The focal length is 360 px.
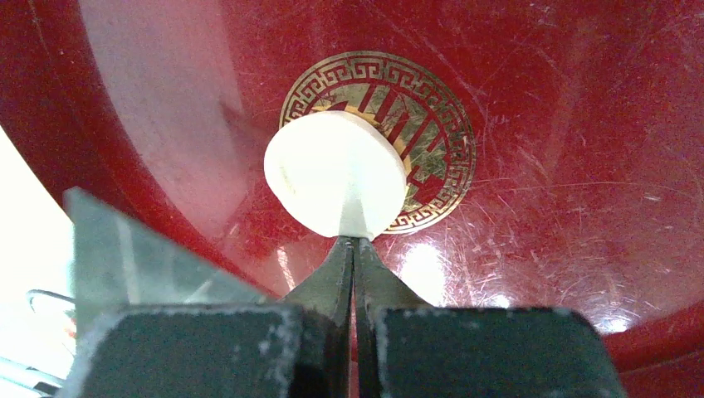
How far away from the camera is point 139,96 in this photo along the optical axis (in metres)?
0.146

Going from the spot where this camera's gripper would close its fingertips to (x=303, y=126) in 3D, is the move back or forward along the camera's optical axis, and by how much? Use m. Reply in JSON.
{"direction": "back", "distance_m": 0.028}

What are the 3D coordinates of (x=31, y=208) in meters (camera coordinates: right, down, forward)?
(-0.213, 0.005, 0.233)

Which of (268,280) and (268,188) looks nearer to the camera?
(268,188)

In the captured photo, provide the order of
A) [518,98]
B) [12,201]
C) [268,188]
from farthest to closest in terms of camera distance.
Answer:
[12,201], [268,188], [518,98]

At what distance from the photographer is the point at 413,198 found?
132 millimetres

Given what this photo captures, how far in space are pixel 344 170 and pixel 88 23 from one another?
112mm

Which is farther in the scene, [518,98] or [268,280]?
[268,280]

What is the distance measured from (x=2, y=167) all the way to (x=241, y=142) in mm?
180

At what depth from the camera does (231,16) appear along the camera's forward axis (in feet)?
0.374

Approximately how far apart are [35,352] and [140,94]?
49.1cm

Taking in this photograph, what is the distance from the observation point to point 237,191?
16.0 centimetres

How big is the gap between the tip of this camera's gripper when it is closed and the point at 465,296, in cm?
5.4

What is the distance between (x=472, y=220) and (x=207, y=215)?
0.125 meters

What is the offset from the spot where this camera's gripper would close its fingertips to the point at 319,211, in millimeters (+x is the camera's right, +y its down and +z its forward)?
(-13, -13, -10)

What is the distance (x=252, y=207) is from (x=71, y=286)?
0.748 ft

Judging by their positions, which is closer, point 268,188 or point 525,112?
point 525,112

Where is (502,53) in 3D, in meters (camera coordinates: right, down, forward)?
(0.040, -0.040, 0.096)

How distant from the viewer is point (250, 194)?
0.520 feet

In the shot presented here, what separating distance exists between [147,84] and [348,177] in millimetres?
90

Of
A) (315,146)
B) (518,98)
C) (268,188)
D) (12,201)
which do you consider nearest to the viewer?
(518,98)

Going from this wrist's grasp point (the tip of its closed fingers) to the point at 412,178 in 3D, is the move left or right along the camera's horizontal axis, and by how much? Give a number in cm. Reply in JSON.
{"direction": "right", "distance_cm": 2.1}

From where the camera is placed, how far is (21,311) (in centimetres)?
36.3

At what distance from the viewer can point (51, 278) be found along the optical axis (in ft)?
0.952

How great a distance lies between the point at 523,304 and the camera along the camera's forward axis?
0.145m

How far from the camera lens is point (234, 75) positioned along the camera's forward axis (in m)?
0.126

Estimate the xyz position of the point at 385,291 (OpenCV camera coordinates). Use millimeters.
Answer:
(7, 22, 87)
